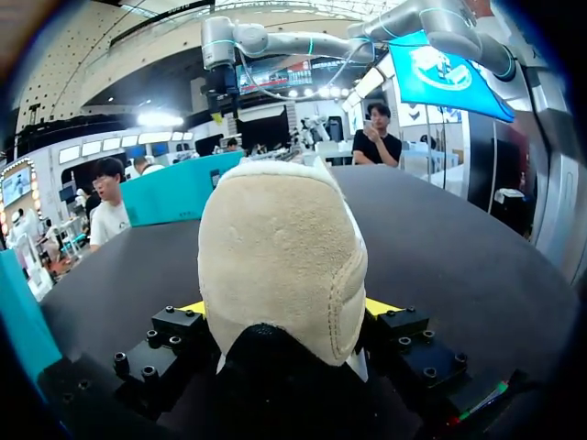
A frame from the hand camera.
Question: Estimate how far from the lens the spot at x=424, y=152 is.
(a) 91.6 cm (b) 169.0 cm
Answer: b

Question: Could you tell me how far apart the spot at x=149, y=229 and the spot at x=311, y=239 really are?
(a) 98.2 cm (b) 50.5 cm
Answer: b

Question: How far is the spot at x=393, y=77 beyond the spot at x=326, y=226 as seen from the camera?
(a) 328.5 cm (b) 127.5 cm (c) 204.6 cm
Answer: a

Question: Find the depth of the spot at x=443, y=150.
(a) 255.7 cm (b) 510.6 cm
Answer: a

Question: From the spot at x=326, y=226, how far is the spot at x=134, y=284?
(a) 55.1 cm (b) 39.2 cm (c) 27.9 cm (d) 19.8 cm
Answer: c

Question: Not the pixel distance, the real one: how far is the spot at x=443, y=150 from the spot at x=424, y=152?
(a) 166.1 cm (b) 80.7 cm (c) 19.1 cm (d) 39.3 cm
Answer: a

